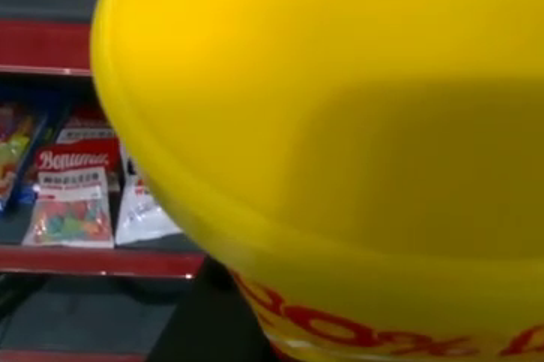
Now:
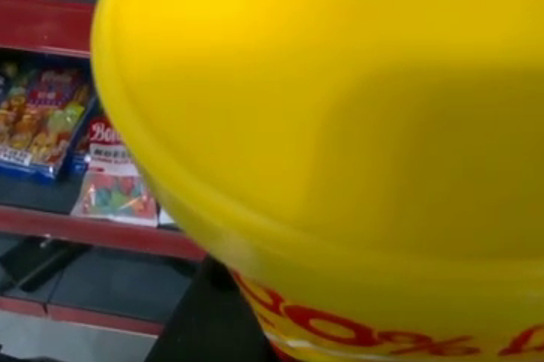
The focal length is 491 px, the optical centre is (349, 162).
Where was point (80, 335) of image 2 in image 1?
out of view
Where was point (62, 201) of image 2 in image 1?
[10, 233]
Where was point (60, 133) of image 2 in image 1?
[6, 165]
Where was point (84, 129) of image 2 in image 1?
[31, 159]
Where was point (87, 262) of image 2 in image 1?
[38, 301]
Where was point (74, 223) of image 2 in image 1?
[24, 254]
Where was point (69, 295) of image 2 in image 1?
[21, 338]
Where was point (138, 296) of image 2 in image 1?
[96, 330]
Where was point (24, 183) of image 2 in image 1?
out of view
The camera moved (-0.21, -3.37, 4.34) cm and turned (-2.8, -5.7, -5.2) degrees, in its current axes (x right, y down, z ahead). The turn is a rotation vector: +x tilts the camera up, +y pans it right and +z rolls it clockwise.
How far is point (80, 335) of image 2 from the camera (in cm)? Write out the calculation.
In image 1: out of view, so can't triangulate
Estimated depth ≈ 105.8 cm
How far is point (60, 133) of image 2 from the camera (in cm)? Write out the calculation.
In image 1: (6, 165)
Lens distortion: small
With the camera's turn undone = (6, 165) rotated by (2.8, 5.7, 5.2) degrees = (76, 114)
Shift in y = 114 − 133 = -19 px
Pixels from centre = 114 − 162 = -48 px
Depth = (focal length × move down − pixels from centre × move ahead) ÷ shift = (491 × (-3.37) − (-48) × 4.34) ÷ (-19) = (-1654.67 − (-208.32)) ÷ (-19) = -1446.35 ÷ (-19) = 76.1 cm
